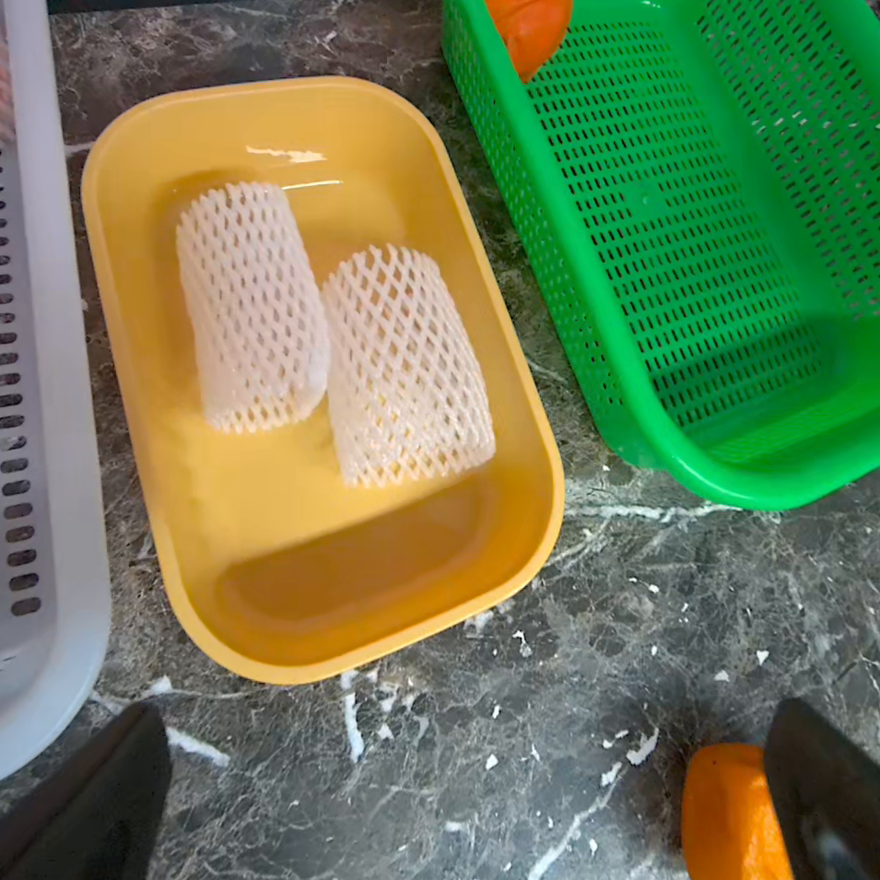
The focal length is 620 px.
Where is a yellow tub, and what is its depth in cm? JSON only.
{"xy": [312, 572], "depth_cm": 29.2}
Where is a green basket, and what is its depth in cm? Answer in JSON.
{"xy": [780, 265], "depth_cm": 42.7}
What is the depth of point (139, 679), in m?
0.27
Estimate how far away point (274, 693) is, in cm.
27.6
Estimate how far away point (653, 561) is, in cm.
34.1
